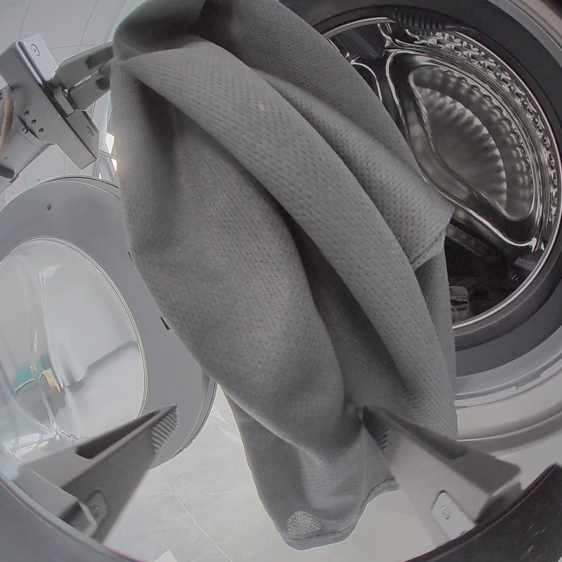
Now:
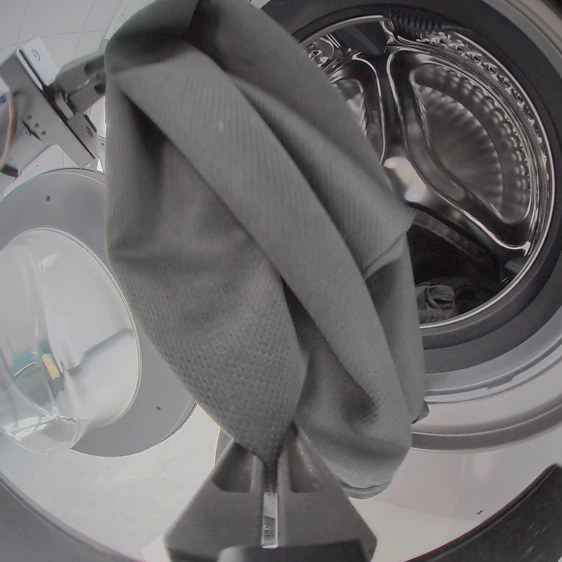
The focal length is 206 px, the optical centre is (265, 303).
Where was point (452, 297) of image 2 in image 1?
[466, 297]
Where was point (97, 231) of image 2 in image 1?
[101, 240]
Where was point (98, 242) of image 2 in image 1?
[103, 250]
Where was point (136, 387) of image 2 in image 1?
[142, 402]
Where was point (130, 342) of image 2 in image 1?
[135, 356]
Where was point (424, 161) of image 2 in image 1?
[428, 163]
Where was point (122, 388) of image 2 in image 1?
[127, 404]
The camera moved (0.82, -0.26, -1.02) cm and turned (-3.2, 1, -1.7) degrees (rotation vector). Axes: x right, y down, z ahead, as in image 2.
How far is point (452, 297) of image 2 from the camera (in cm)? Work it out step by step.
Match in image 1: (466, 297)
Lens distortion: too large to triangulate
Depth by eye ≈ 20.3 cm
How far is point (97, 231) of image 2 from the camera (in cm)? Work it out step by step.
Match in image 1: (101, 240)
Lens distortion: too large to triangulate
Depth by eye ≈ 18.6 cm
